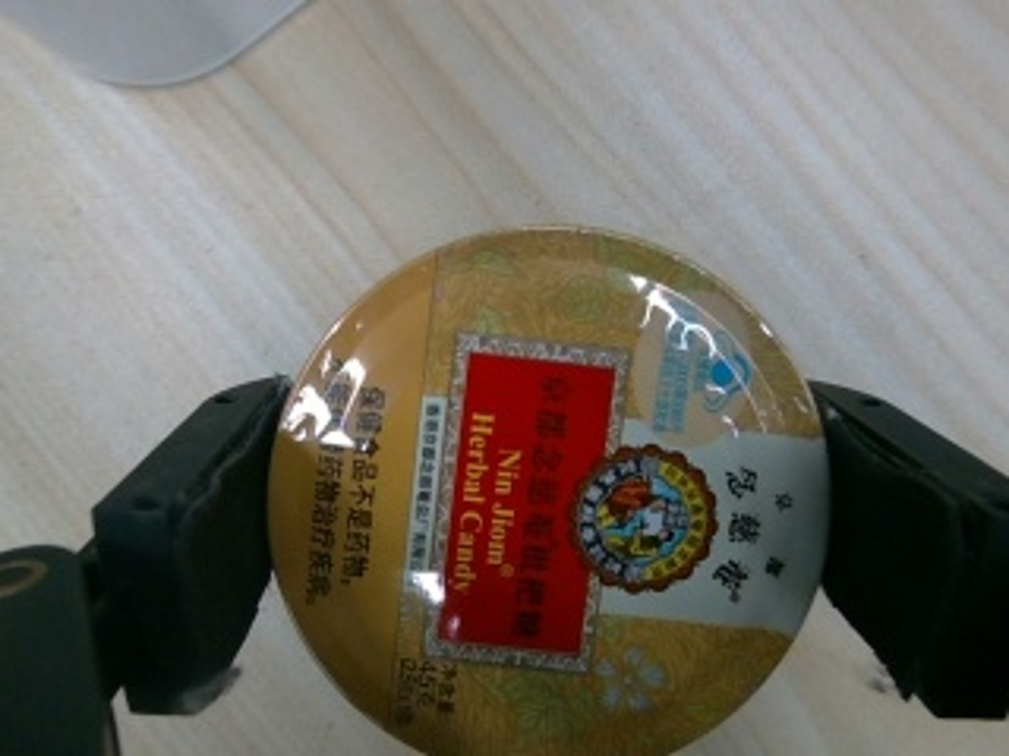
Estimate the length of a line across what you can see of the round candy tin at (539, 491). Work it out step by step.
True span ≈ 5.7 cm
Endpoints: (272, 491), (824, 491)
Span in the image = 824 − 272 = 552 px
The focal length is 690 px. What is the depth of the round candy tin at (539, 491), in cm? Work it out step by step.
Distance from the camera = focal length × true span ÷ span in the image = 690 × 5.7 ÷ 552 = 7.1 cm
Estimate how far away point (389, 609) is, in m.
0.070
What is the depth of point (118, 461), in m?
0.127
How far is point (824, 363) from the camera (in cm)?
12.5
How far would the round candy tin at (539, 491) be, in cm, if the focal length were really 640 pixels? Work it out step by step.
Distance from the camera = focal length × true span ÷ span in the image = 640 × 5.7 ÷ 552 = 6.6 cm
